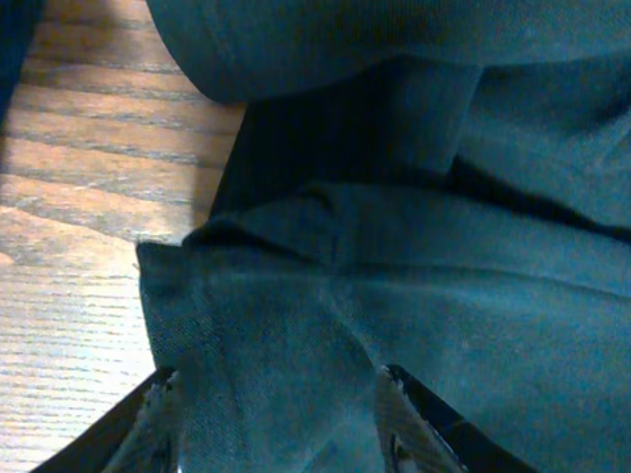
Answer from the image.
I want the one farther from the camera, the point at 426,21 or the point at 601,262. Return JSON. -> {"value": "point at 601,262"}
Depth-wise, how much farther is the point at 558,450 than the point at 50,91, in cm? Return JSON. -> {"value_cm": 2.7}
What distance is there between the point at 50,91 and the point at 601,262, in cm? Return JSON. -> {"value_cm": 19.7}
